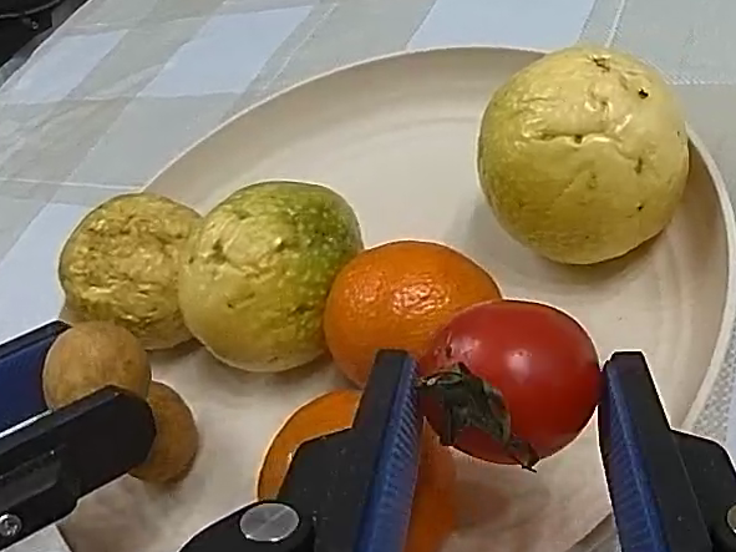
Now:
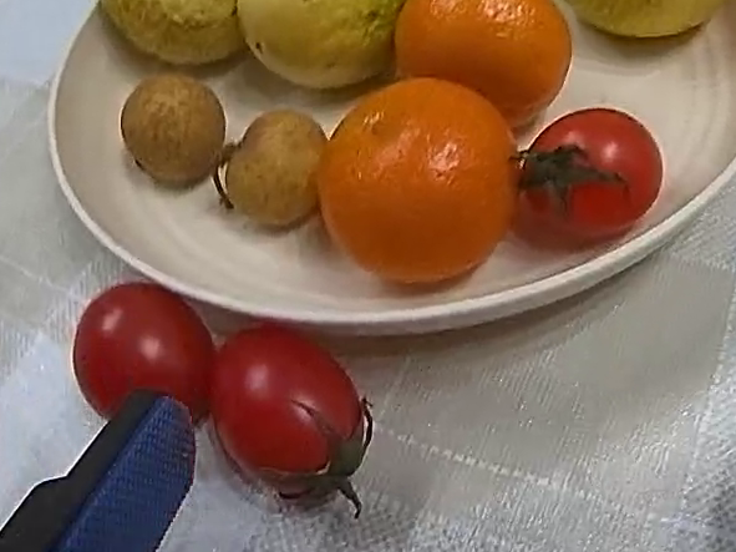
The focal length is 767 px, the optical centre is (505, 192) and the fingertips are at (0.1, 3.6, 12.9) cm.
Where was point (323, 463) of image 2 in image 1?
out of view
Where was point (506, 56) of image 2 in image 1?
[423, 346]
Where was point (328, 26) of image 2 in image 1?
[258, 328]
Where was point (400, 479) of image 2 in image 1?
out of view
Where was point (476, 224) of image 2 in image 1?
[405, 544]
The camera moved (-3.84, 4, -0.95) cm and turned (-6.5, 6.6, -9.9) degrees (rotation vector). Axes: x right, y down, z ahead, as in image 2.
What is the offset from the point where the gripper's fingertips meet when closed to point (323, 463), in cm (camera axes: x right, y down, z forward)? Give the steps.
In image 1: out of view, so can't triangulate
Estimated depth ~ 12.2 cm
Right of the camera ~ -3.1 cm
Down from the camera ~ 4.6 cm
Offset = (right, down, depth) - fingertips = (-3.1, 4.6, 12.2) - (0.1, 3.6, 12.9) = (-3.2, 1.0, -0.7) cm
If I closed now, would that point be between the fingertips? maybe
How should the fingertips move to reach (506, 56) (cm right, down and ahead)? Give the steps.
In image 1: (423, 346)
Lens distortion: small
With the camera's turn undone = (423, 346) rotated by (6.5, -6.6, 9.9) degrees = (316, 236)
Disparity in x = 316 - 506 = -190 px
Pixels from centre = 316 - 505 = -189 px
Depth = (focal length * move right - pixels from centre * move ahead) / disparity = (767 * (-3.84) - (-189) * (-0.95)) / (-190) = (-2945.28 - 179.55) / (-190) = -3124.83 / (-190) = 16.4 cm
Right of the camera = (x - centre x) * depth / focal length = (506 - 505) * 16.4 / 767 = 0.0 cm
Down from the camera = (y - centre y) * depth / focal length = (56 - 192) * 16.4 / 767 = -2.9 cm
Offset = (right, down, depth) - fingertips = (0.0, -2.9, 16.4) - (0.1, 3.6, 12.9) = (-0.1, -6.5, 3.5) cm
If I closed now, would that point be between the fingertips? no
